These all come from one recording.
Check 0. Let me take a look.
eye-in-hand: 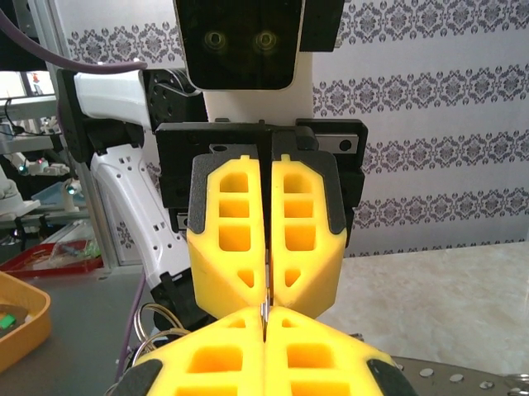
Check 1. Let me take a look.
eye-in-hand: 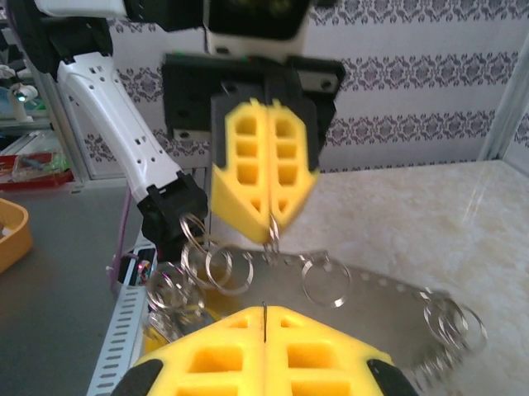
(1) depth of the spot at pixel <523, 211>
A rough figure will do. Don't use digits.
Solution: Six hundred seventeen millimetres.
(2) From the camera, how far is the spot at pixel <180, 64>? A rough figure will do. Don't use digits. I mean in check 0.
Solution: Six hundred twenty-eight millimetres.
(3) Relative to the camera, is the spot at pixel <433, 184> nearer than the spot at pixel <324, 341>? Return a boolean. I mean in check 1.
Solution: False
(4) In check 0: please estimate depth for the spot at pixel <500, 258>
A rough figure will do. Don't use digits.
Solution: Six hundred fifty-five millimetres.
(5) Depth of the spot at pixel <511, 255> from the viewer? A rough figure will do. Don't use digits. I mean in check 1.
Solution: Five hundred twenty-one millimetres.
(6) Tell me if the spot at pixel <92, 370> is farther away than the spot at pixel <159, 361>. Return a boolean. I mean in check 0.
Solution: True
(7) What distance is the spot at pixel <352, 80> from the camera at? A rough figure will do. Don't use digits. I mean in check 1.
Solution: Seven hundred nine millimetres.
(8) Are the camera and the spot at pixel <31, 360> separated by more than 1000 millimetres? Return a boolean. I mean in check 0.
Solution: False
